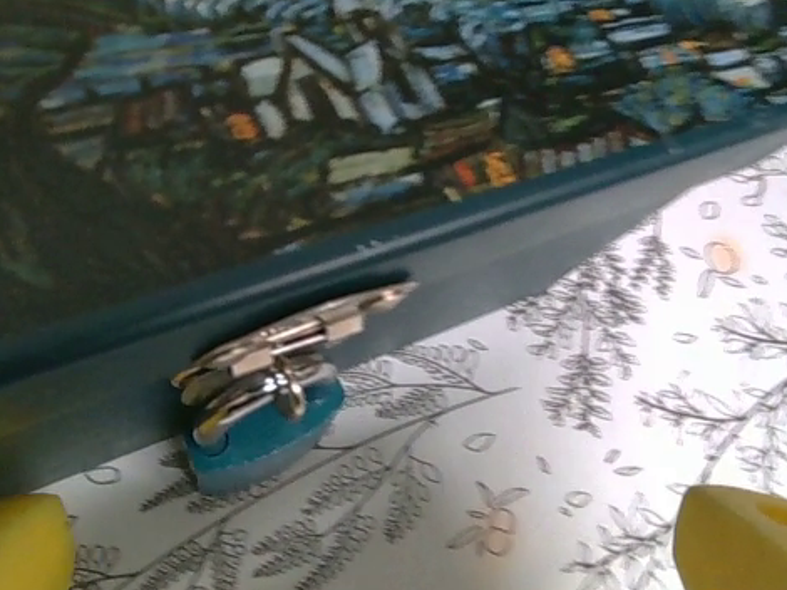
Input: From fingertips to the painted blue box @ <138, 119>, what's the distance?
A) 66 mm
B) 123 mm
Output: A
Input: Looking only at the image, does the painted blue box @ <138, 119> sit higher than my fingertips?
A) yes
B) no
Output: A
